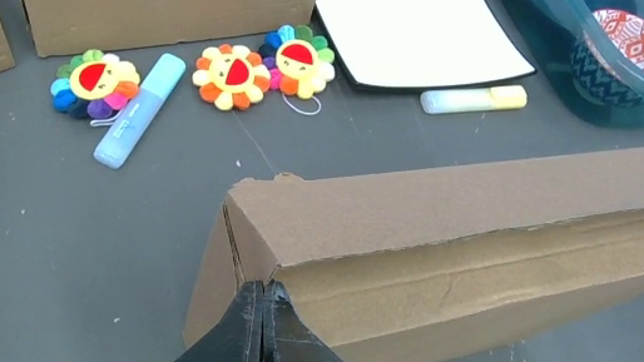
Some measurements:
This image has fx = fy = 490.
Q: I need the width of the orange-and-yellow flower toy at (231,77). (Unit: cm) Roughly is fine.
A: 7 cm.
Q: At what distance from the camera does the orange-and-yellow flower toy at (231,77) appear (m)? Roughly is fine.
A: 0.42 m.
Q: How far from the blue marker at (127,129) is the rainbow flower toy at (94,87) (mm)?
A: 46 mm.
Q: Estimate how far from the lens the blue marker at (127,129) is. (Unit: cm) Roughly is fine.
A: 38 cm.
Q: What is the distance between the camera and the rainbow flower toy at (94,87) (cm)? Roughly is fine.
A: 39 cm.
